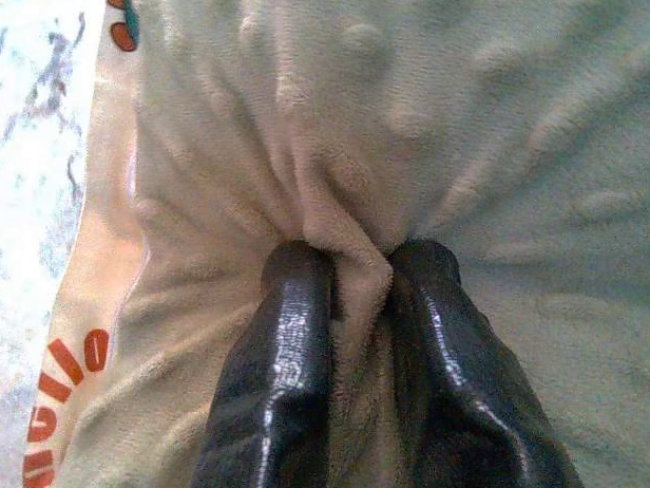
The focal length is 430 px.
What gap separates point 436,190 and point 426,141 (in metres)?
0.011

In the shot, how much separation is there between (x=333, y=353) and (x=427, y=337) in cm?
1.8

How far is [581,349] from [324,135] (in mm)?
69

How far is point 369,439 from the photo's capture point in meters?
0.079

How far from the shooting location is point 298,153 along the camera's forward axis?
0.081 m

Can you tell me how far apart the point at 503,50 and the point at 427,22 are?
0.048ft

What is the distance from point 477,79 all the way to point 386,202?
2.7 cm

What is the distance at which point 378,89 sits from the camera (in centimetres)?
7.5

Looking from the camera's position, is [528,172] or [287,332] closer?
[287,332]

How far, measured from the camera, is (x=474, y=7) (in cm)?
6.8

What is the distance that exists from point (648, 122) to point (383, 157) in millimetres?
47

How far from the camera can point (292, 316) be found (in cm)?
6.5

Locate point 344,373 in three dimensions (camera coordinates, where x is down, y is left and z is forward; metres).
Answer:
(0.024, -0.004, 0.079)

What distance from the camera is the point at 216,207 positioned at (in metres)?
0.106

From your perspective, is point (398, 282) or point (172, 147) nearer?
point (398, 282)

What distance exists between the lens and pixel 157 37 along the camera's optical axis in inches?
3.46

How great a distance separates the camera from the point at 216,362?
94 mm

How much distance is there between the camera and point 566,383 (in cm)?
8.8

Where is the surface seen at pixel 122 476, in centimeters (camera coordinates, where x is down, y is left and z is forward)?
(5.0, 4.3, 9.2)

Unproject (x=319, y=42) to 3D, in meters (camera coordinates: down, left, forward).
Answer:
(-0.034, 0.001, 0.072)
